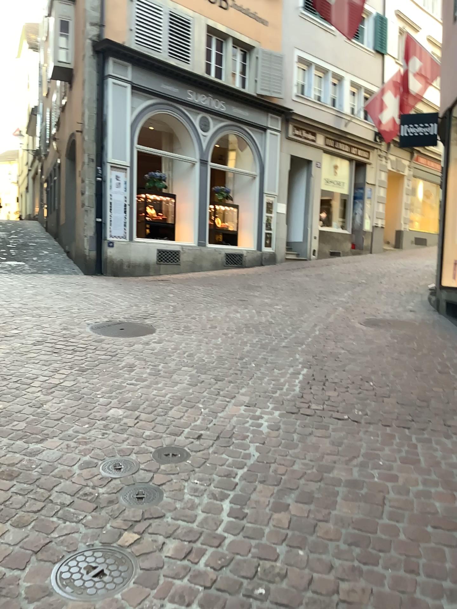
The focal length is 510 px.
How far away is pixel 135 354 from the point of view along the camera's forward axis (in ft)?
14.7

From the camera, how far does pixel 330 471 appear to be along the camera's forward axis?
255 centimetres

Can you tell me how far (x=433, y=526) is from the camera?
210 centimetres

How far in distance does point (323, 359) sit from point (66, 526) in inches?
117

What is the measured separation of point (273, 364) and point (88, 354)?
161 centimetres

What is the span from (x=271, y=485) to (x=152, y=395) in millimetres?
1380

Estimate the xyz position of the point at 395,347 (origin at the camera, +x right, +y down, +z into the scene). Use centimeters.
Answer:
(164, 48, 496)

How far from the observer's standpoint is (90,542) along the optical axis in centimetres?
199

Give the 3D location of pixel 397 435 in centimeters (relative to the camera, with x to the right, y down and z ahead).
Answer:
(99, 80, 295)

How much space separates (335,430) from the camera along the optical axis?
9.95 ft

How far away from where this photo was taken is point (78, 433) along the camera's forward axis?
2893 millimetres

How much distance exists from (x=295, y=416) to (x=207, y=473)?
0.92m

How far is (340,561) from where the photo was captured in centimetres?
188

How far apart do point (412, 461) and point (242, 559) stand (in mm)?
1172

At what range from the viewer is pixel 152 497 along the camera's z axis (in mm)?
2307

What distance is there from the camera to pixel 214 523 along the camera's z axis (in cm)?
212

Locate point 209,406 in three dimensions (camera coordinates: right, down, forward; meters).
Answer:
(-0.12, 0.74, 3.42)
